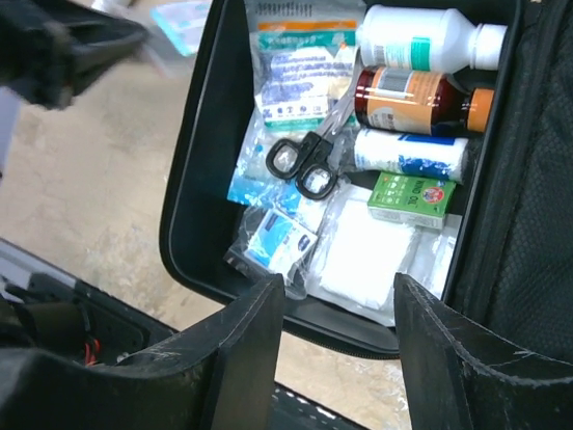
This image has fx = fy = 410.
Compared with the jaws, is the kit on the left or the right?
Right
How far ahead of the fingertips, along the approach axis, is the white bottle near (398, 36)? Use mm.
210 millimeters
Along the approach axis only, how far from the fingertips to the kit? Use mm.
45 millimeters
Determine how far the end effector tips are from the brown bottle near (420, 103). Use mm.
177 millimeters
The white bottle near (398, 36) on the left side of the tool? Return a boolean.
False
